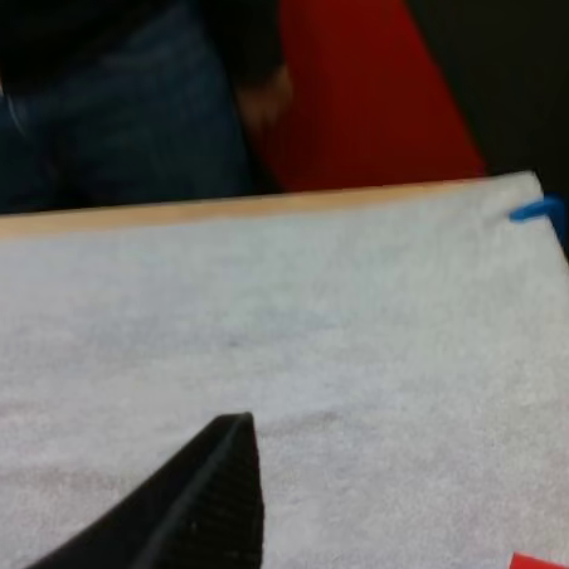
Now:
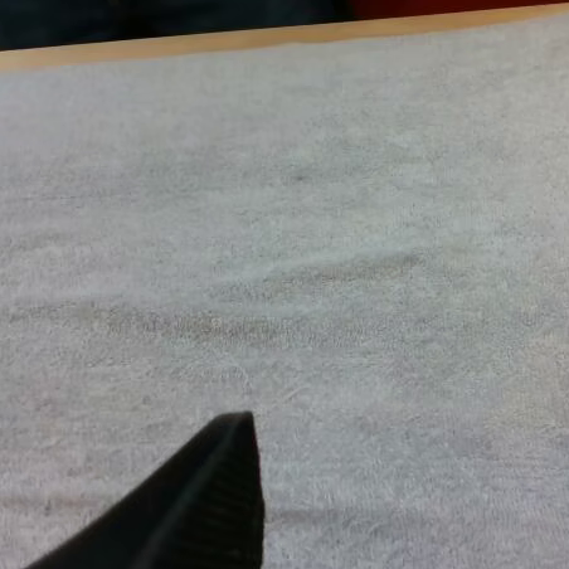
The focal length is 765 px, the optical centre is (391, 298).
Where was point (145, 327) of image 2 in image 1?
[104, 488]
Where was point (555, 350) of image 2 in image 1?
[448, 491]
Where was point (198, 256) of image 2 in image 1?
[147, 419]
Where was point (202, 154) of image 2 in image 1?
[145, 323]
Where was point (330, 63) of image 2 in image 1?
[254, 237]
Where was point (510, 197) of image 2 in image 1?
[409, 358]
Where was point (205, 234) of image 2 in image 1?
[153, 399]
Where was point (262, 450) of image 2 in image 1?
out of view
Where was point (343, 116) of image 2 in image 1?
[267, 286]
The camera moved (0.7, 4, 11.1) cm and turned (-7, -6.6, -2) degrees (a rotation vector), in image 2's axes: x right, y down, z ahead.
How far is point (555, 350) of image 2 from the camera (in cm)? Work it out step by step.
Same point in image 1: (448, 491)
Lens distortion: small
Corrected for the turn = (448, 491) rotated by (7, 6.6, 2) degrees = (530, 399)
Shift in y = 399 − 350 = 49 px
Pixels from centre = 399 − 298 = 101 px
Depth = (focal length × move down − pixels from centre × move ahead) / shift = (765 × 4 − 101 × 11.1) / 49 = (3060 − 1121.1) / 49 = 1938.9 / 49 = 39.6 cm
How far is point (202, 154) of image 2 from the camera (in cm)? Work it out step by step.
Same point in image 1: (145, 323)
Lens distortion: small
Corrected for the turn = (145, 323) rotated by (7, 6.6, 2) degrees = (239, 223)
Shift in y = 223 − 154 = 69 px
Pixels from centre = 223 − 298 = -75 px
Depth = (focal length × move down − pixels from centre × move ahead) / shift = (765 × 4 − (-75) × 11.1) / 69 = (3060 − (-832.5)) / 69 = 3892.5 / 69 = 56.4 cm
